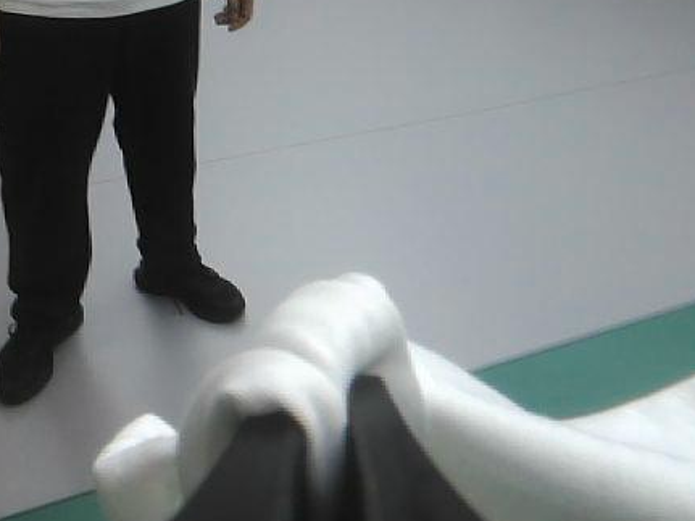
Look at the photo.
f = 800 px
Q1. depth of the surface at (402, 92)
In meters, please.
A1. 2.722 meters

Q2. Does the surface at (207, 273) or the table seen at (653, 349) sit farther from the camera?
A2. The surface at (207, 273)

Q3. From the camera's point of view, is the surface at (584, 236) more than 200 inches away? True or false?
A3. False

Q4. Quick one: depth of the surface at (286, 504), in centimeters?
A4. 8.3 centimeters

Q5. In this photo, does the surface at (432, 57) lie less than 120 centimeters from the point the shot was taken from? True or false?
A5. False

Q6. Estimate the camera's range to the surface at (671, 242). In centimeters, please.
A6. 211.3 centimeters

